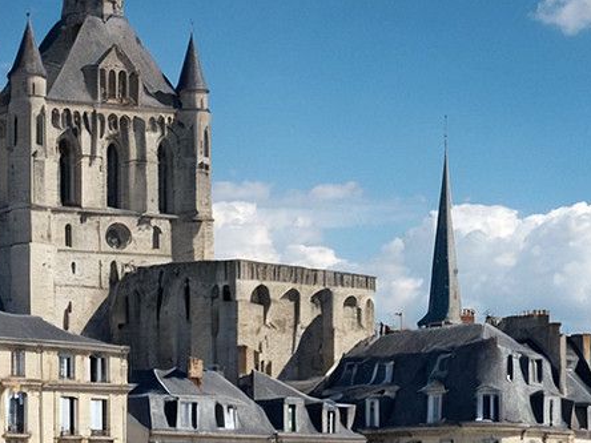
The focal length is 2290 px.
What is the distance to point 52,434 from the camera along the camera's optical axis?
77769mm

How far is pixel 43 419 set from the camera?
255 feet

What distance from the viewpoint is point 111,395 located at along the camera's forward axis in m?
79.8

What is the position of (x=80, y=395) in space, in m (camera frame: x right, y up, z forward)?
(-7.34, -5.96, 78.92)

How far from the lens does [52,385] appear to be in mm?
78203

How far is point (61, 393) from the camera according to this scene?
78.5 m

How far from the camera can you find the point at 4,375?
77.3m

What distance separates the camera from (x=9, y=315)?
79.8 meters

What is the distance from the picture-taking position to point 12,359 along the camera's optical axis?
7776cm

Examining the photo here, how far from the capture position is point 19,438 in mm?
77127
